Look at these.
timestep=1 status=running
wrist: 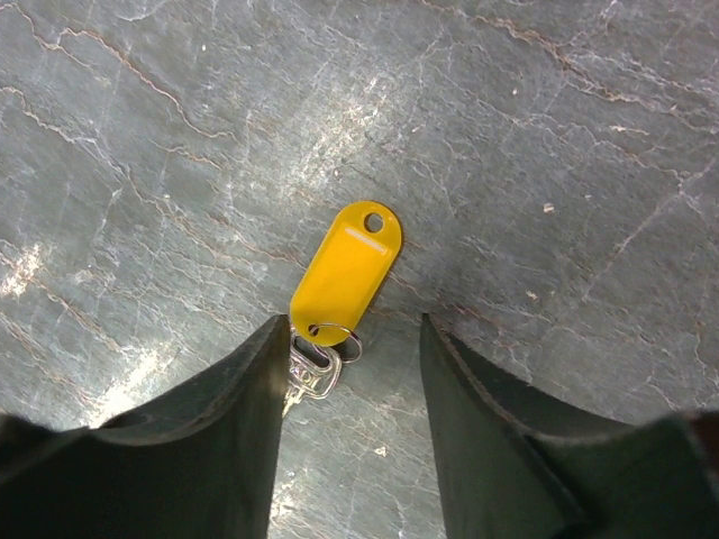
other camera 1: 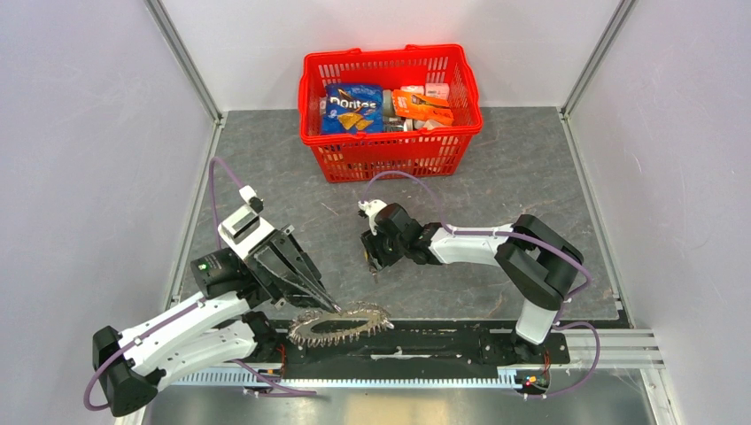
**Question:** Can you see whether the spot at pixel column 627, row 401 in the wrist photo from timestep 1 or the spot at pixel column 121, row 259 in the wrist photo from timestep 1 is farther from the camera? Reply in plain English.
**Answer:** It's the spot at pixel column 121, row 259 in the wrist photo from timestep 1.

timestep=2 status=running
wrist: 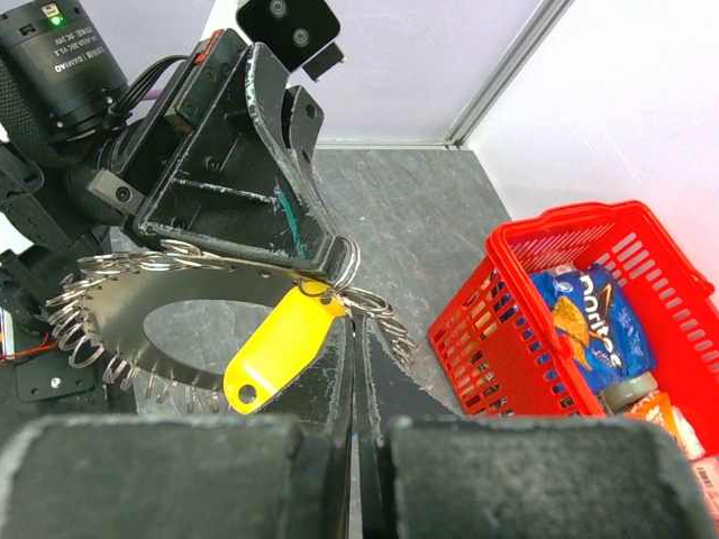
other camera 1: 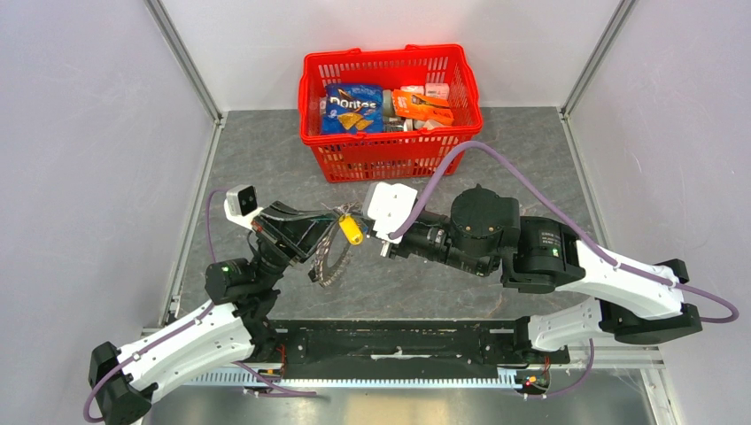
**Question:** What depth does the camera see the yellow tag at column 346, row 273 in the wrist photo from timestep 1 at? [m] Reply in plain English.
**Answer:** Somewhere near 0.150 m.

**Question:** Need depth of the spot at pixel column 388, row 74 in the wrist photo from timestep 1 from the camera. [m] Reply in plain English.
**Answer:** Its depth is about 0.141 m.

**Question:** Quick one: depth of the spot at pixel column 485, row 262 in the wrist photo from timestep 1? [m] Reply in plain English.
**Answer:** Roughly 0.145 m from the viewpoint.

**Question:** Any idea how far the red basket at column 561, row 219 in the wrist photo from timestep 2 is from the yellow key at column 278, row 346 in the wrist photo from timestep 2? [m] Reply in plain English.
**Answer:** The distance is about 0.529 m.

